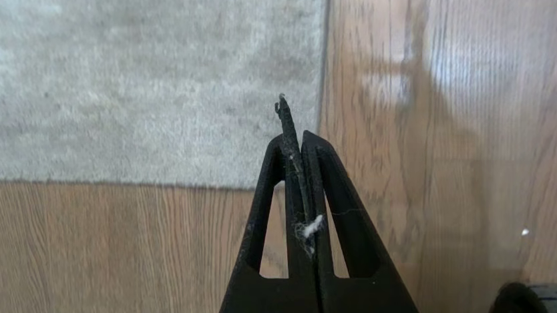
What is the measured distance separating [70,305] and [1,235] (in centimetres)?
13.3

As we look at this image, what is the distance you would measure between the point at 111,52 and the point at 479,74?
446mm

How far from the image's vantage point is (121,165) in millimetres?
542

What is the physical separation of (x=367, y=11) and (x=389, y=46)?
49 mm

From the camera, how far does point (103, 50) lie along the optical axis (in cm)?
51.7

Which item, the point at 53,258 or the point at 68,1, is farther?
the point at 53,258

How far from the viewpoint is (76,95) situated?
0.53 metres

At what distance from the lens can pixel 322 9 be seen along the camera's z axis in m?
0.51

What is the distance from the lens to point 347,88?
0.54 m

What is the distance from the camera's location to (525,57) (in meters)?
0.54

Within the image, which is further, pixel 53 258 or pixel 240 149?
pixel 53 258

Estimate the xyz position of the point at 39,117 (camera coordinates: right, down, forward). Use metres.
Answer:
(-0.299, -0.049, 0.532)

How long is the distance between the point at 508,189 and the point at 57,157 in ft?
1.90

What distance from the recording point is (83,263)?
0.58 metres

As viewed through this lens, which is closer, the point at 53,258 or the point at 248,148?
the point at 248,148

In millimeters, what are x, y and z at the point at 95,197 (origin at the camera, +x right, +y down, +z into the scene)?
(-241, 55, 560)

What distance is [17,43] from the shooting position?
20.30 inches

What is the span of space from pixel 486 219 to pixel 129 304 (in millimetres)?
495

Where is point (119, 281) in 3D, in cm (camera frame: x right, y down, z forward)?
(-21.9, 17.3, 58.3)

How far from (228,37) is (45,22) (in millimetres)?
221

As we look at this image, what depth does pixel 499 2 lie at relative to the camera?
0.52m
